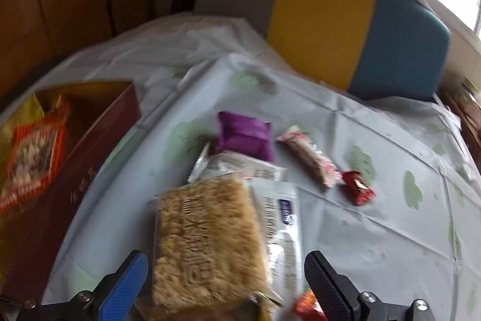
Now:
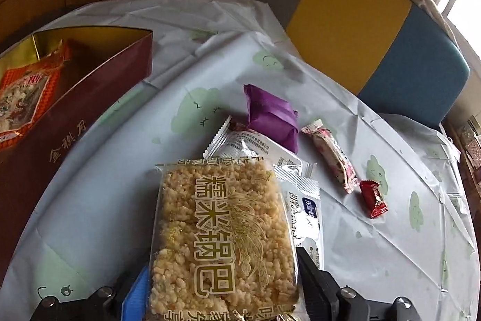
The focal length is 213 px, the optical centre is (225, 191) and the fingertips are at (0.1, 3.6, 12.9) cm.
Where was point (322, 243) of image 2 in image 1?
[300, 236]
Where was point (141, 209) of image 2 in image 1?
[146, 229]
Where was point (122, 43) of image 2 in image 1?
[111, 96]
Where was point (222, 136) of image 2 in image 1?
[203, 161]
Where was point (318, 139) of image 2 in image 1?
[293, 144]
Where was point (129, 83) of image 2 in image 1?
[123, 129]
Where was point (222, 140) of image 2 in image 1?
[203, 164]
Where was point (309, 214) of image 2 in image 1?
[286, 212]
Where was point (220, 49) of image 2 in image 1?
[198, 80]
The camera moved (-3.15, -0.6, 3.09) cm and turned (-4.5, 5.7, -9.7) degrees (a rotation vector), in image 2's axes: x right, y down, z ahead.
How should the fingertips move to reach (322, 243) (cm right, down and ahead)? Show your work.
Match in image 1: (300, 236)
Lens distortion: too large to triangulate
Depth ≈ 13.5 cm
Right of the camera ≈ 6.8 cm
Down from the camera ≈ 3.7 cm
Offset = (right, down, depth) − fingertips = (6.8, 3.7, 13.5) − (0.1, 3.6, 12.9) = (6.7, 0.1, 0.6) cm
Between the fingers? no
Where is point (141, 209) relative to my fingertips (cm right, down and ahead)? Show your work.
Match in image 1: (146, 229)
Lens distortion: too large to triangulate
Depth ≈ 13.4 cm
Right of the camera ≈ -5.6 cm
Down from the camera ≈ 1.2 cm
Offset = (right, down, depth) − fingertips = (-5.6, 1.2, 13.4) − (0.1, 3.6, 12.9) = (-5.7, -2.4, 0.5) cm
Between the fingers? no
